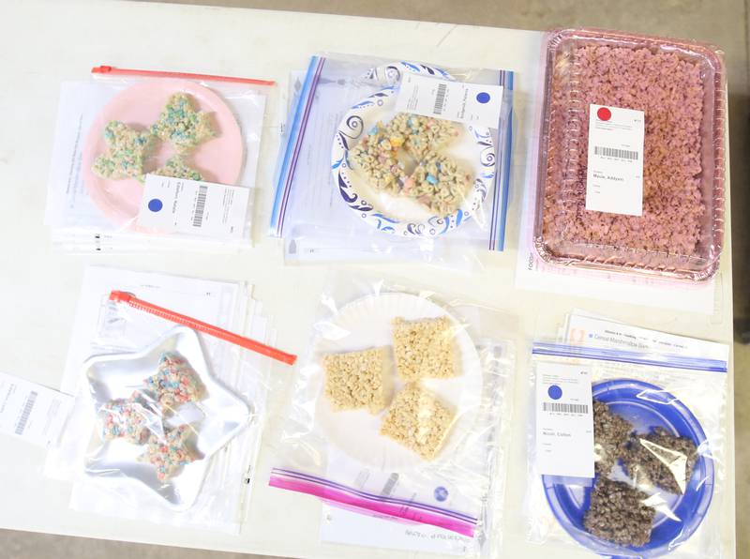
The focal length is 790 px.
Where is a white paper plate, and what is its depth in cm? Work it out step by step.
Location: (379, 332)
Endpoints: (390, 294), (399, 471)
Apparent span = √((399 - 390)² + (471 - 294)²) = 177 px
True span ≈ 19.1 cm
Depth = focal length · true span / apparent span = 790 · 19.1 / 177 = 85.2 cm
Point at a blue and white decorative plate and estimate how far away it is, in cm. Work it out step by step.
Location: (404, 206)
Endpoints: (353, 105), (462, 223)
Apparent span = √((462 - 353)² + (223 - 105)²) = 161 px
True span ≈ 17.6 cm
Depth = focal length · true span / apparent span = 790 · 17.6 / 161 = 86.4 cm
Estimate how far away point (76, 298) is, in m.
0.898
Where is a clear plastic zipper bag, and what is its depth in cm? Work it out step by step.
Location: (393, 161)
Endpoints: (277, 186), (511, 139)
Apparent span = √((511 - 277)² + (186 - 139)²) = 239 px
True span ≈ 26.5 cm
Depth = focal length · true span / apparent span = 790 · 26.5 / 239 = 87.6 cm
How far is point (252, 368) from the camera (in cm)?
87.7
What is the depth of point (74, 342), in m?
0.890
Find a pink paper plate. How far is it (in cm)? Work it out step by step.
Location: (143, 116)
Endpoints: (83, 176), (232, 114)
Apparent span = √((232 - 83)² + (176 - 114)²) = 161 px
True span ≈ 18.4 cm
Depth = focal length · true span / apparent span = 790 · 18.4 / 161 = 90.3 cm
